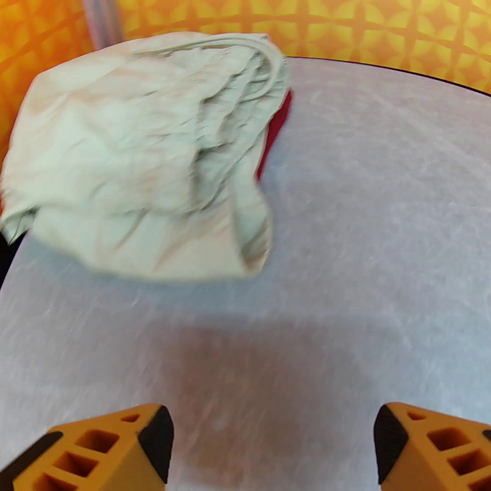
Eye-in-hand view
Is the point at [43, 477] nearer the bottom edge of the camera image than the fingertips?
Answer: yes
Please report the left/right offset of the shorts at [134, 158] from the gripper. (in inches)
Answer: 2.6 left
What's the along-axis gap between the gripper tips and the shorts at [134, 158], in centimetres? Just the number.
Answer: 11.9
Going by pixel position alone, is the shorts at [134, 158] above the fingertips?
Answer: yes
